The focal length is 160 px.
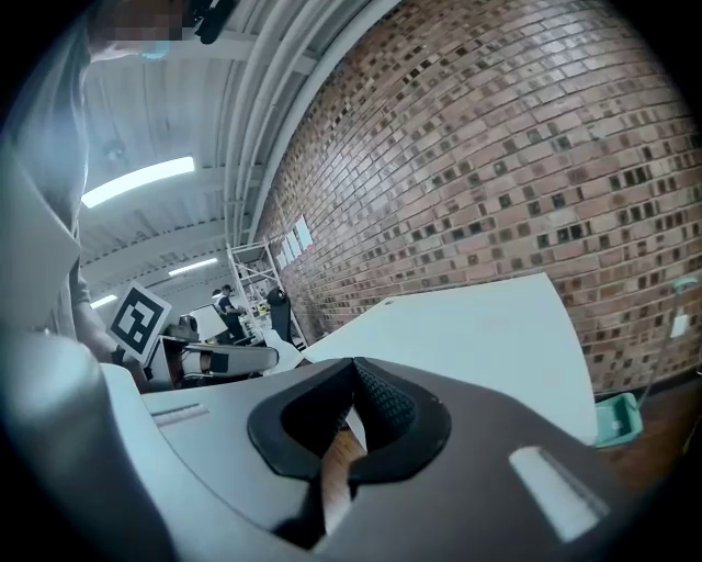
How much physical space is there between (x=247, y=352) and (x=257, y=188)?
3239 millimetres

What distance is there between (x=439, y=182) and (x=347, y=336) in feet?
2.485

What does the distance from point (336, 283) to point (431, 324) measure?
1.003 metres

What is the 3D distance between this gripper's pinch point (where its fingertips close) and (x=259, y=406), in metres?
0.063

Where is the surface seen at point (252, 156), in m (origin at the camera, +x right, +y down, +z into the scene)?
(-1.119, -1.371, 1.447)

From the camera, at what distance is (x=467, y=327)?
374 mm

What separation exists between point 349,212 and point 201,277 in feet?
15.345

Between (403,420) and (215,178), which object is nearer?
(403,420)

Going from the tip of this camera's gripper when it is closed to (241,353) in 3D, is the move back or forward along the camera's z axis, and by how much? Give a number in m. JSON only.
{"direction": "forward", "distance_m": 0.041}

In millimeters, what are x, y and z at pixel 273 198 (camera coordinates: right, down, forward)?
(-1025, -1046, 1918)

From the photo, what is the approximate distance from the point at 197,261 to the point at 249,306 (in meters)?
2.821

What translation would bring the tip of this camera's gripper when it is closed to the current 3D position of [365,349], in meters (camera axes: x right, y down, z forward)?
(0.049, 0.171, 0.389)

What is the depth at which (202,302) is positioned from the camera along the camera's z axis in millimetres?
3543

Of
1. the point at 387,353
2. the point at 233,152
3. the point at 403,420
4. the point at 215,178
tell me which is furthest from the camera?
the point at 215,178

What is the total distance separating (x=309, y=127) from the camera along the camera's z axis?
3.479 feet

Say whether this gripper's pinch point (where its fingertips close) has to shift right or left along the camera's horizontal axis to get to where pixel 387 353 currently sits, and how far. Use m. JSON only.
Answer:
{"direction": "right", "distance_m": 0.104}

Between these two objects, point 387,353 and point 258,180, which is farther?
point 258,180

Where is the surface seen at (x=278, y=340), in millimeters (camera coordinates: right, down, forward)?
(-93, 79, 191)

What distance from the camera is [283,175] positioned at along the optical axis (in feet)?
5.138

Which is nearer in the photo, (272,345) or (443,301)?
(272,345)

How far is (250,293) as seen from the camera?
104.25 inches

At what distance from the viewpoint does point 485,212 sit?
0.513 metres

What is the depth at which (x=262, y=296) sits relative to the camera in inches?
108.47

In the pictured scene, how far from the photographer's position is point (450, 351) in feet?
1.058

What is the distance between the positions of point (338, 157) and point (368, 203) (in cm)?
41.3

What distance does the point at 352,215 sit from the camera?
103.0cm

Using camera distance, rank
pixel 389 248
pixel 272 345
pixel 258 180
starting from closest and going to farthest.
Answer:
1. pixel 272 345
2. pixel 389 248
3. pixel 258 180
